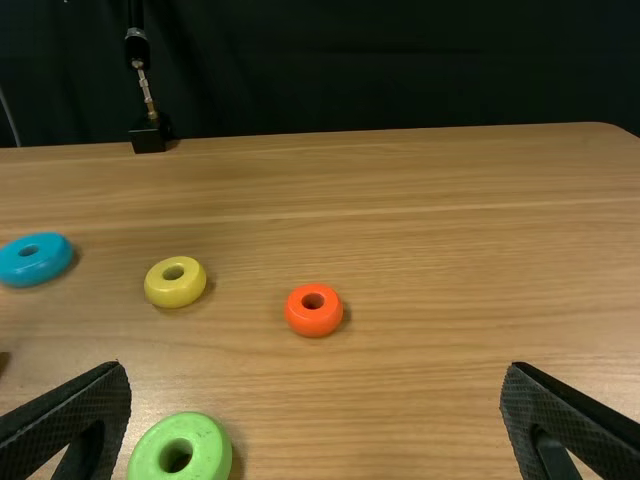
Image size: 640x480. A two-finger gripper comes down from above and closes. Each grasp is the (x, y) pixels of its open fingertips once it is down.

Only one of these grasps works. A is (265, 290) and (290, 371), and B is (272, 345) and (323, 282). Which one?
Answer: B

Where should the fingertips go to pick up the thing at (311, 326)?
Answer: [[271, 319], [357, 315]]

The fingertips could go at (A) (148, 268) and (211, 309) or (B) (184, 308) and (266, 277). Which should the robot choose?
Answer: A

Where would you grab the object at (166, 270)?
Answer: [[134, 302], [218, 274]]

